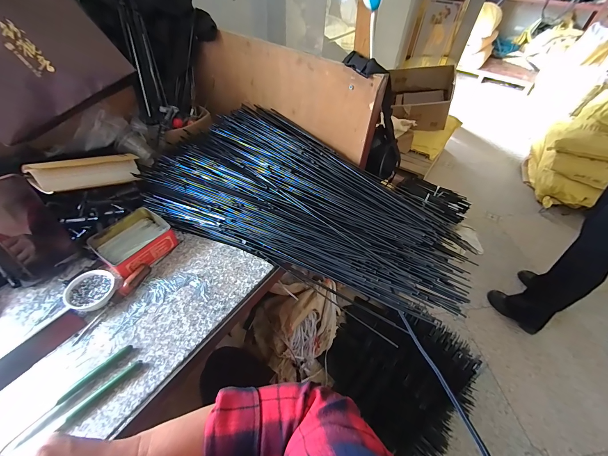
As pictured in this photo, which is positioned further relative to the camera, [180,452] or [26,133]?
[26,133]

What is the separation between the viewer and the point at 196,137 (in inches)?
29.27

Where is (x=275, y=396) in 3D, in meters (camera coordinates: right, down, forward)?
(-0.034, 0.202, 0.323)

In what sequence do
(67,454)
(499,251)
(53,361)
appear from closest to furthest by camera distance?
(67,454)
(53,361)
(499,251)

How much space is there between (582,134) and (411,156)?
3.400ft

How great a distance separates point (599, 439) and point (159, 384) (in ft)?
5.221

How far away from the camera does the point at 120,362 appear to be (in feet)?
1.351

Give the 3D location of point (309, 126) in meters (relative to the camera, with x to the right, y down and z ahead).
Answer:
(0.013, -0.256, 0.683)

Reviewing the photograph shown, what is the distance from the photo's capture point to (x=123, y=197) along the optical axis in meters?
0.615

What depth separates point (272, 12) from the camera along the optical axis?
1.083 meters

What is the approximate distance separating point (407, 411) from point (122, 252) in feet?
3.473

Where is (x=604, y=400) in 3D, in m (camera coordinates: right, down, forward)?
(1.245, 0.714, 1.120)

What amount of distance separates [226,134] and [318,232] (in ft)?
1.153

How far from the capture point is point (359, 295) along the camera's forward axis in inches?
54.99

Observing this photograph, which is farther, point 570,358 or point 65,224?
point 570,358

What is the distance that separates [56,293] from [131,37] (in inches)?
23.79

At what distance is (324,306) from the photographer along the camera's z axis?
95.2cm

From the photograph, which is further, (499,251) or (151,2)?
(499,251)

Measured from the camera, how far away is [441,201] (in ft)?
5.228

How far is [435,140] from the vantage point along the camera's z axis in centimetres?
214.1

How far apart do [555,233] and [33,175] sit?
8.253ft

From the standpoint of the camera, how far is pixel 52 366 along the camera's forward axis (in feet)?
1.333

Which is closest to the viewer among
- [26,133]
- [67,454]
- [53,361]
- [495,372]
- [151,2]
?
[67,454]
